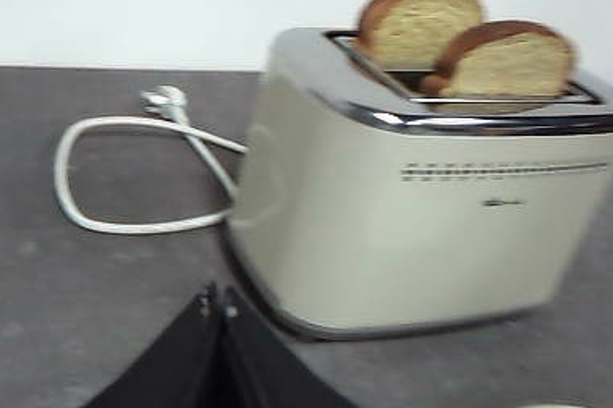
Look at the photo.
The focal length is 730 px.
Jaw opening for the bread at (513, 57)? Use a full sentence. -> To fit around the bread at (513, 57), the fingers should spread 4.6 cm.
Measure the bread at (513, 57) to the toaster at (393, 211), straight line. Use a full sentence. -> The actual distance between the bread at (513, 57) and the toaster at (393, 211) is close to 12.1 cm.
